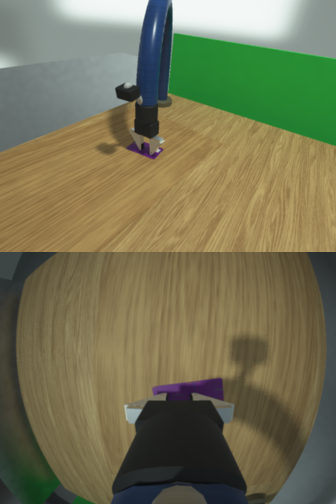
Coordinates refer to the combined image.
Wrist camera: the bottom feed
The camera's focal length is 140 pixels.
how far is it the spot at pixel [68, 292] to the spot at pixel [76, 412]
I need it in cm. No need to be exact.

21 cm

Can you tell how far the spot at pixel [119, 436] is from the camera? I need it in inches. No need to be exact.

8 in

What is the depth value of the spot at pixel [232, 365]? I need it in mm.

151 mm

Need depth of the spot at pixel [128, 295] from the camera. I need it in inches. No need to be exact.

6 in

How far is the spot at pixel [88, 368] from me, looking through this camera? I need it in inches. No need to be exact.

7 in

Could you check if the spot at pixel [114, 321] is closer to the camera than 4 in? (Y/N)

N

